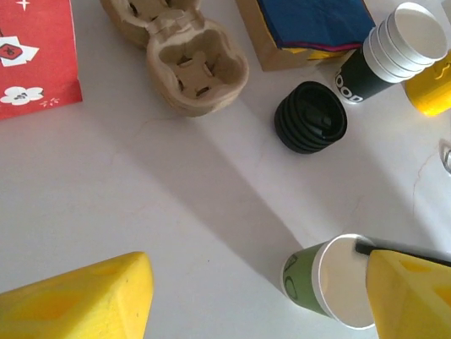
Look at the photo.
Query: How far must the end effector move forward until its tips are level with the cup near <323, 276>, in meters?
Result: 0.177 meters
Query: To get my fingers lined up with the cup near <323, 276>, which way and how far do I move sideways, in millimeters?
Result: right: 68 millimeters
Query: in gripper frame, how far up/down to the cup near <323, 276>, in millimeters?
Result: down: 195 millimeters
